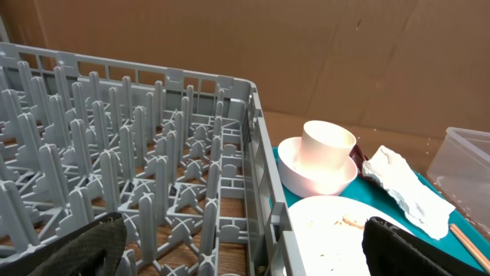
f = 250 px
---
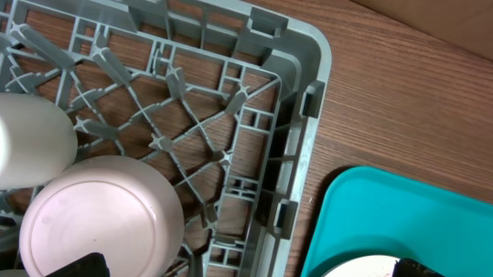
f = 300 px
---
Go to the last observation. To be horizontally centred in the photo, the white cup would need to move right.
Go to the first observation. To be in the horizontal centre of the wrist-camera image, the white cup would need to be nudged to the left.
